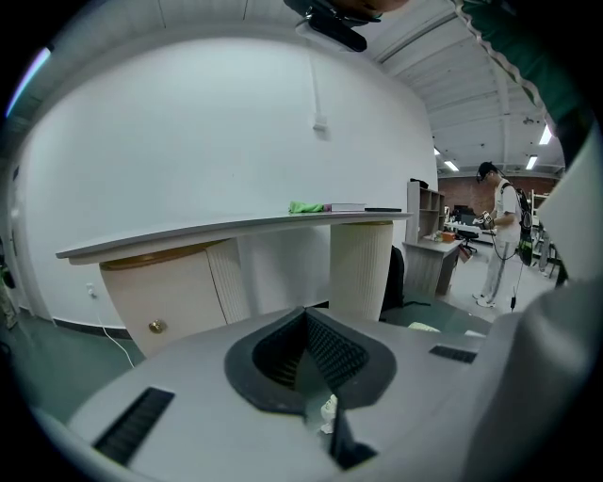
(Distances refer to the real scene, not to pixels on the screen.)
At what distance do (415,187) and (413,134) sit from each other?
2.227 feet

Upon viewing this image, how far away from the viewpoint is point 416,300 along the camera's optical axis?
950mm

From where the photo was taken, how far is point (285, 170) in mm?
725

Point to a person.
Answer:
(499, 234)

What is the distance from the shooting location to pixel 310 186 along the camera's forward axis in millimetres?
787

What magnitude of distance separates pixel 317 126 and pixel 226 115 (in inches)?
20.11

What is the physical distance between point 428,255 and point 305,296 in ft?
3.777

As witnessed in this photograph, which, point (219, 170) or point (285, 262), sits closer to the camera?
point (219, 170)

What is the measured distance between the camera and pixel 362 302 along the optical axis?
0.555 metres

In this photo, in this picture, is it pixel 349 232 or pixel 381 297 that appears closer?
pixel 349 232

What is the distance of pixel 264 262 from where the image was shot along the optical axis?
77.3 centimetres

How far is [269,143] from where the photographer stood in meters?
0.667

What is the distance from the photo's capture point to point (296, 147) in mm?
718

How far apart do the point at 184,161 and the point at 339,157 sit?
88.2cm

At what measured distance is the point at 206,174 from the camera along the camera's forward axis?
589 mm

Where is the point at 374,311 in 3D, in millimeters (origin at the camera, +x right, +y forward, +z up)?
(343, 588, -339)

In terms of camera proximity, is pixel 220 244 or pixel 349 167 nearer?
pixel 220 244

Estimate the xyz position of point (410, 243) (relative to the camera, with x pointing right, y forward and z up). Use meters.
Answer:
(1.026, 1.159, -0.037)
